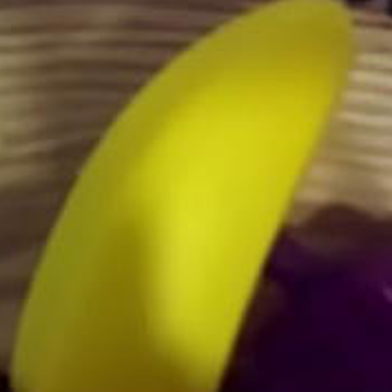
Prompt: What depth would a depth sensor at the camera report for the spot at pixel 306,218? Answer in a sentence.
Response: The estimated depth of the spot at pixel 306,218 from the camera is 218 millimetres.

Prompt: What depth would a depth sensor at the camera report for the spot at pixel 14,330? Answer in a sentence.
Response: The estimated depth of the spot at pixel 14,330 from the camera is 221 millimetres.

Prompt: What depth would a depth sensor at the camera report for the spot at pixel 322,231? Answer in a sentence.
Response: The estimated depth of the spot at pixel 322,231 from the camera is 217 millimetres.

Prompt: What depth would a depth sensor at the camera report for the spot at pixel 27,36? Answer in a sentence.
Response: The estimated depth of the spot at pixel 27,36 from the camera is 214 millimetres.

